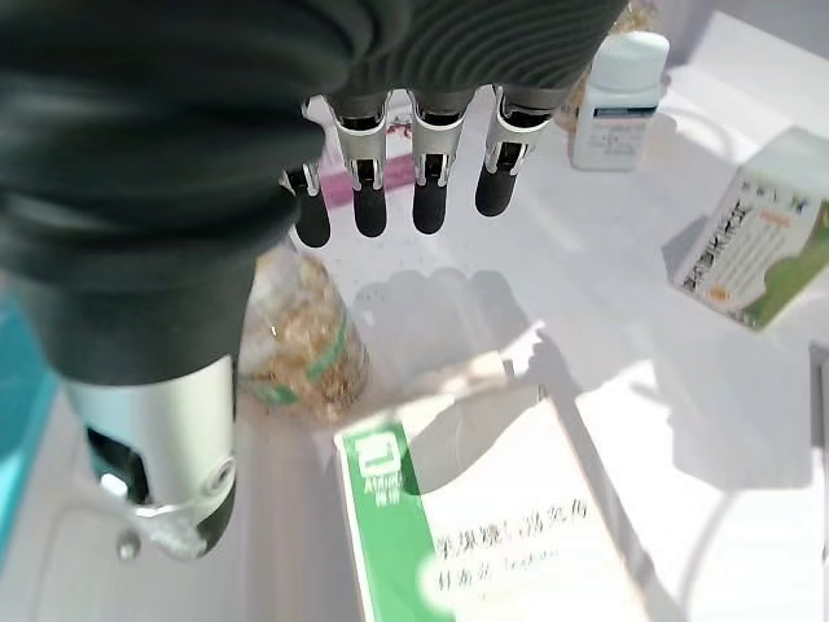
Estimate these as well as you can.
- width of the white bottle in scene: 4 centimeters
- the yellow-lidded jar distance to camera: 16 centimeters
- measured distance the white bottle to the yellow-lidded jar: 23 centimeters
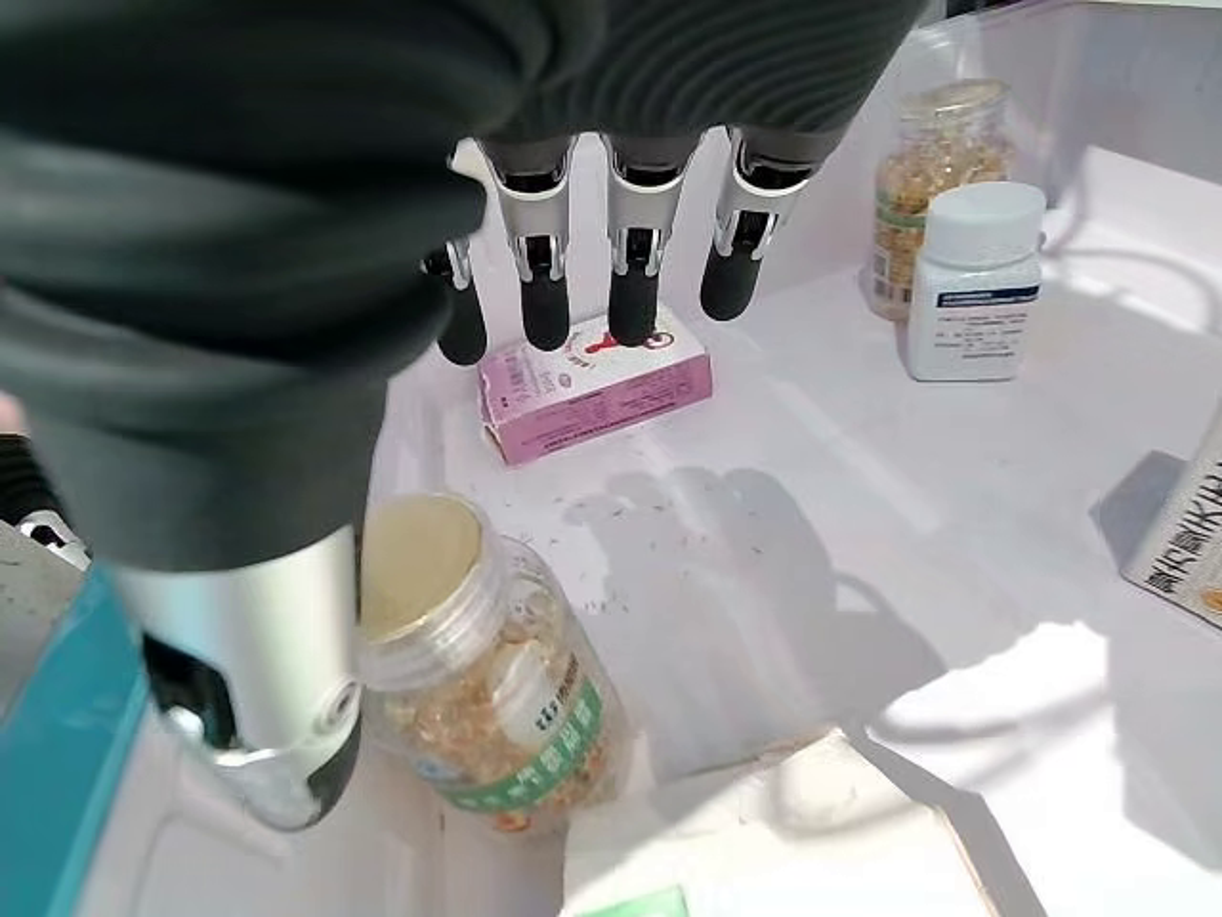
- the white bottle distance to camera: 22 centimeters
- measured distance the pink box to the white bottle: 16 centimeters
